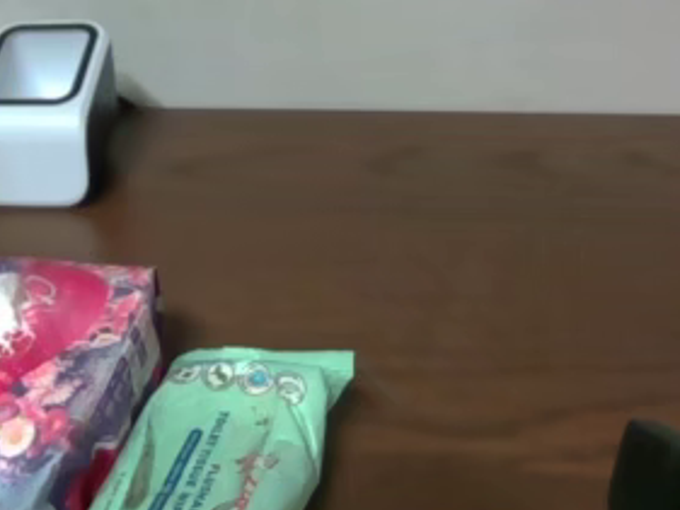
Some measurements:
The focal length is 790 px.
I need the actual distance from the spot at (136, 255) to the spot at (531, 194), not the on-screen one. I need it in millimetres. Roughly is fine. Just the number. Answer: 241
Depth to the spot at (306, 245), please. I need it in millimetres. Roughly is fine. Just the number. Answer: 450
How far is the spot at (136, 255) from me, looking through this camera? I need it in millimetres. Roughly is fine. Just the number. Answer: 437
Tell me if the spot at (13, 484) is farther away than the spot at (473, 378). Answer: No
What distance is there between the spot at (306, 245) and the spot at (630, 163)? I need it in millimetres. Roughly is fine. Just the number. Answer: 230
is the spot at (630, 163) behind the spot at (105, 438) depth-wise Answer: Yes
Can you tell how far the spot at (531, 194) is from the camera? I need it in millimetres. Roughly is fine. Just the number. Answer: 503
